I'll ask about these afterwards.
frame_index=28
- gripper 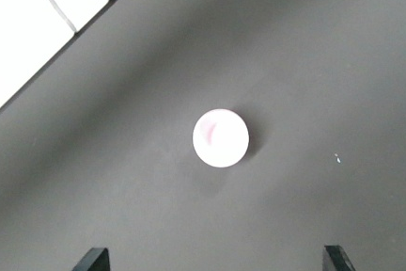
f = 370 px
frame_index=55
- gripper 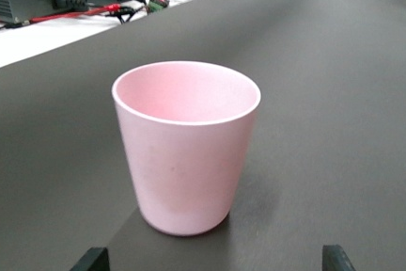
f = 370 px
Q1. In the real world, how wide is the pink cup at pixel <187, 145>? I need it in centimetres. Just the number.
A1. 6.5

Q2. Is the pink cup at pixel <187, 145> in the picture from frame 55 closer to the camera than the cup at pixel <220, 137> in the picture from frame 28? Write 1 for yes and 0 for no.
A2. 1

